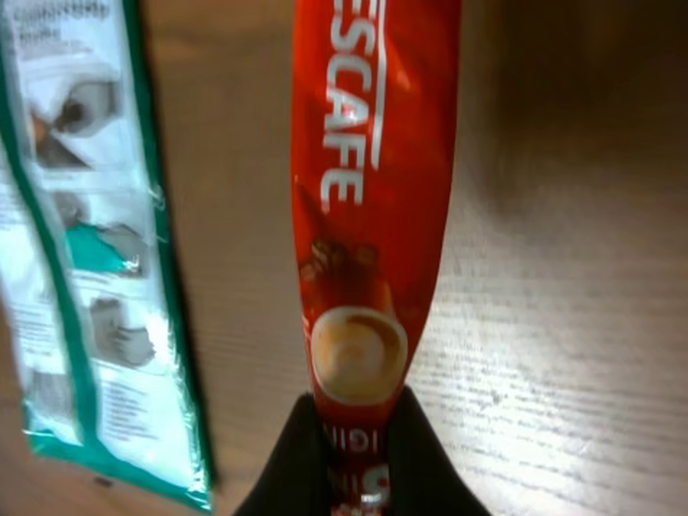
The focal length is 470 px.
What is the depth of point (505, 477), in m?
0.169
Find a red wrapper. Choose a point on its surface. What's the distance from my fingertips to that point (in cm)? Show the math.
Where the fingertips would meet: pixel (344, 430), depth ≈ 9.5 cm
Red wrapper: pixel (376, 48), depth ≈ 7.3 cm
Forward = object depth - fingertip depth = 7.3 - 9.5 = -2.2 cm
Right of the fingertips ≈ 0.5 cm
Down from the fingertips ≈ -6.8 cm
Total distance = sqrt(forward^2 + right^2 + down^2) = sqrt((-2.2)^2 + 0.5^2 + (-6.8)^2) = 7.2 cm
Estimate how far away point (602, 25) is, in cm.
12.1
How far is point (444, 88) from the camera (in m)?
0.077
